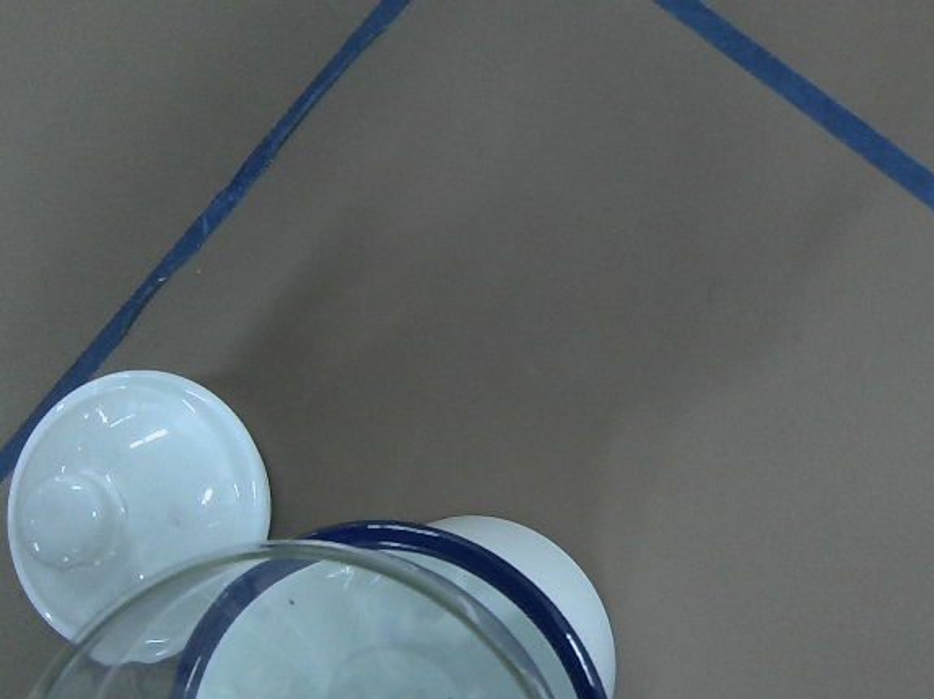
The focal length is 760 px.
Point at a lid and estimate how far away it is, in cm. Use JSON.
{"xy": [139, 478], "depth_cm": 28.0}
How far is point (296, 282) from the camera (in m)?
0.295
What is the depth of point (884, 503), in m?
0.250
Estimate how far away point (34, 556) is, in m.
0.277
